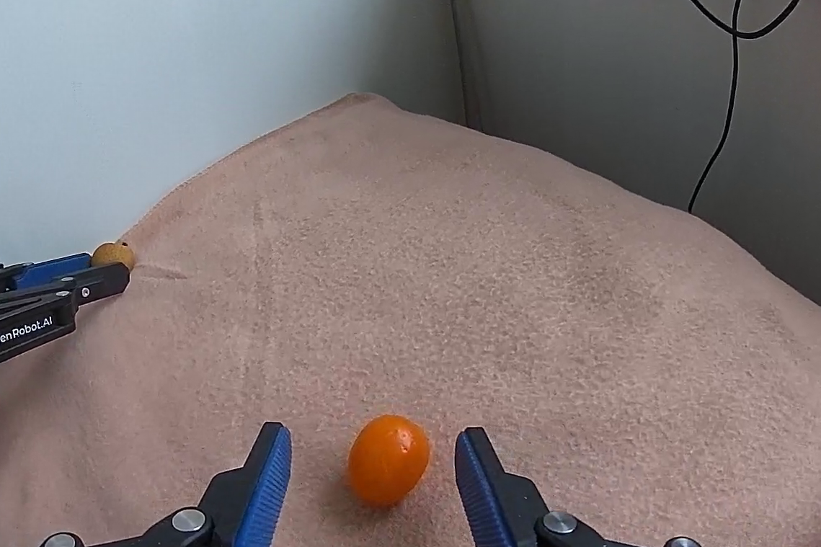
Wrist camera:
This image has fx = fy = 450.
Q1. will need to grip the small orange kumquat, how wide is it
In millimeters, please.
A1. 24

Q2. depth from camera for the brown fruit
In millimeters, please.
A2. 245

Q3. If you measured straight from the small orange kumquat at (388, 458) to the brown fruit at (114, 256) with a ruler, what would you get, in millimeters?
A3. 219

